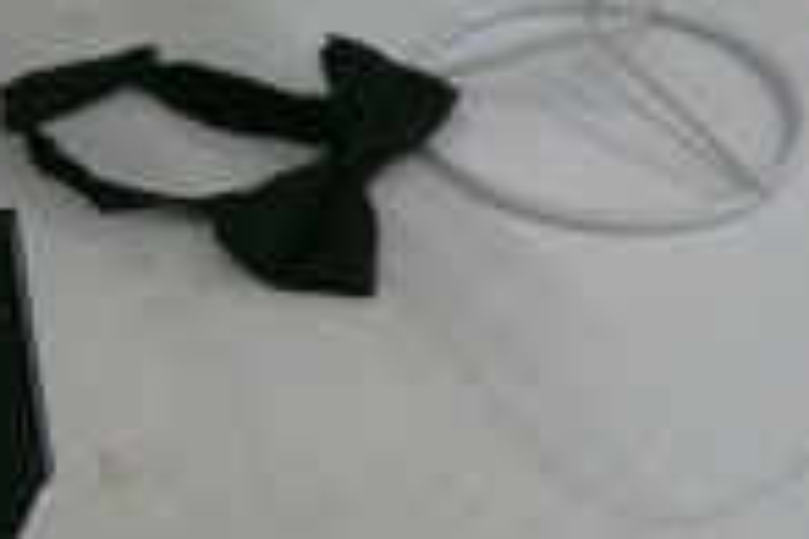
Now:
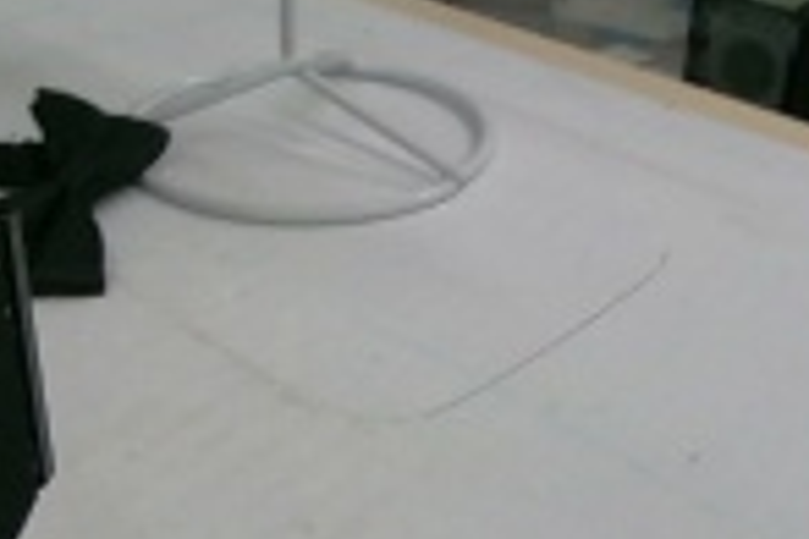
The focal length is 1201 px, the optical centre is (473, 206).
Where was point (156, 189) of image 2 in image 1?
[441, 162]
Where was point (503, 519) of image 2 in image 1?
out of view
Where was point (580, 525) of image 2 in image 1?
out of view
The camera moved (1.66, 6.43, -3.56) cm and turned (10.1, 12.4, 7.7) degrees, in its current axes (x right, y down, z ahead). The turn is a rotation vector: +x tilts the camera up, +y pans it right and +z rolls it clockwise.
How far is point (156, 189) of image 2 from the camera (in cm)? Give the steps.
In image 1: (441, 162)
Lens distortion: small
Corrected for the turn = (441, 162) rotated by (-10.1, -12.4, -7.7) degrees = (182, 400)
Disparity in y = 400 − 189 = 211 px
Pixels from centre = 400 − 206 = 194 px
Depth = (focal length × move down − pixels from centre × move ahead) ÷ disparity = (1201 × 6.43 − 194 × (-3.56)) ÷ 211 = (7722.43 − (-690.64)) ÷ 211 = 8413.07 ÷ 211 = 39.9 cm
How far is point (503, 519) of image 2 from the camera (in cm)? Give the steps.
In image 1: out of view, so can't triangulate
Depth ≈ 26.8 cm
